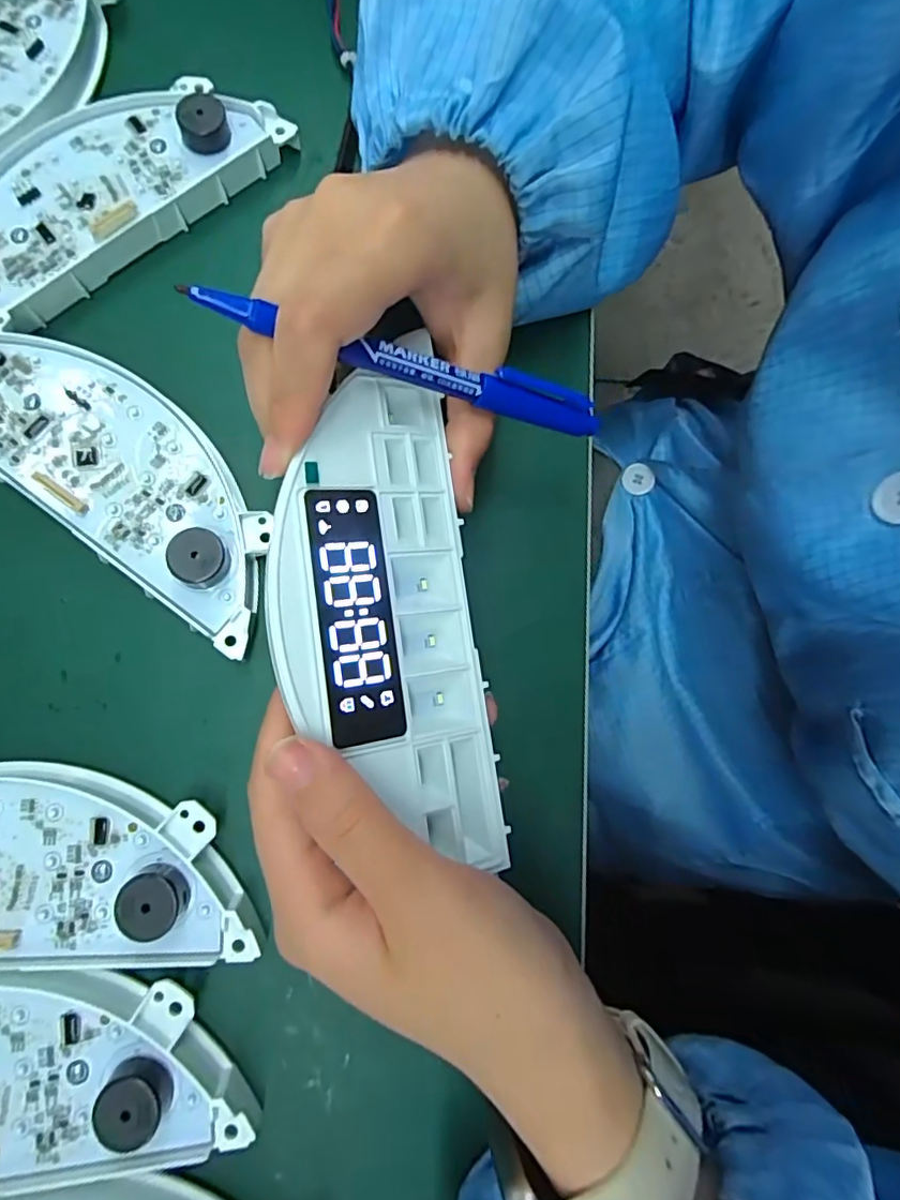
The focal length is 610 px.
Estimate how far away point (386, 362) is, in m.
0.183
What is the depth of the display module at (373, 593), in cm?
18.7
